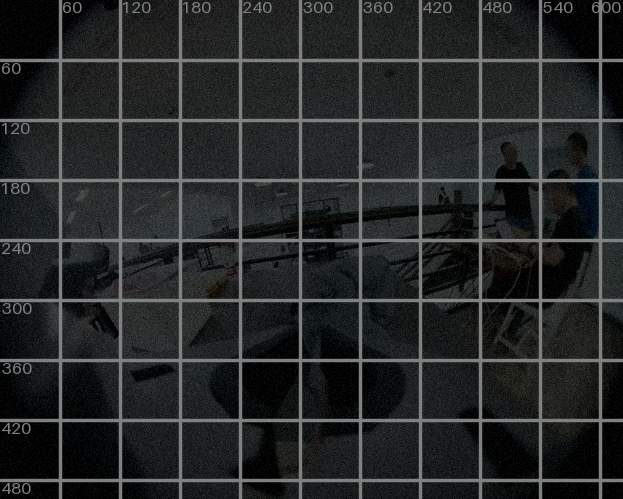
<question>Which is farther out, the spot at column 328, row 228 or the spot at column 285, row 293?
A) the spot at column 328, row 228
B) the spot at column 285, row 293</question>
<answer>A</answer>
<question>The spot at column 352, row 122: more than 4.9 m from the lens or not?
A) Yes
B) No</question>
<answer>B</answer>
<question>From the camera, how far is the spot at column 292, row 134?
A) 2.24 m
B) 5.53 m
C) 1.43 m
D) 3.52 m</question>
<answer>D</answer>
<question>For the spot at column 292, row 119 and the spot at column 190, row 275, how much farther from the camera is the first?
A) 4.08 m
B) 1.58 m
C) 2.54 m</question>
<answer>C</answer>
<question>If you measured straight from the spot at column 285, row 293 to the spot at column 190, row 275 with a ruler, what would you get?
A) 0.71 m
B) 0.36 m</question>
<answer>B</answer>
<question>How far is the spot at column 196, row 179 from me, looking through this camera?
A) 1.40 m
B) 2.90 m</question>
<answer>B</answer>
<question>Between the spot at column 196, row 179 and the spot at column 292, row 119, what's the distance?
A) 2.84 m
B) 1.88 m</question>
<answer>A</answer>
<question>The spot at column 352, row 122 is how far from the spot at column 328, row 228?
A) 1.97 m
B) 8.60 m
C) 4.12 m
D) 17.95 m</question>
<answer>C</answer>
